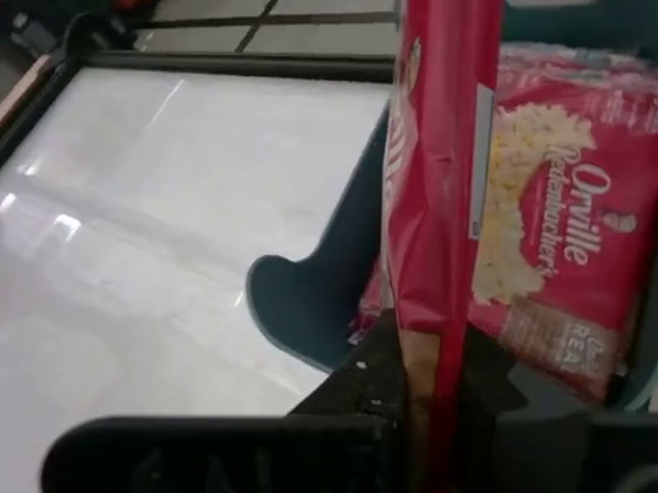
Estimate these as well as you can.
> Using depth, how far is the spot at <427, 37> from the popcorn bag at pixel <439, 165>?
2.2 cm
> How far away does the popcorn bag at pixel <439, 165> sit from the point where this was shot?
7.5 cm
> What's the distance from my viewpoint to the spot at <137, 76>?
66.0 cm
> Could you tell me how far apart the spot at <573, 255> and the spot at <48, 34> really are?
288.8 cm
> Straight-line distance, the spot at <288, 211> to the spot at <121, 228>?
21.0 cm
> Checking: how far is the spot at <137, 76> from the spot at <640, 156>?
65.6 cm
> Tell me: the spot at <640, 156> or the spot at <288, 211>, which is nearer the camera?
the spot at <640, 156>
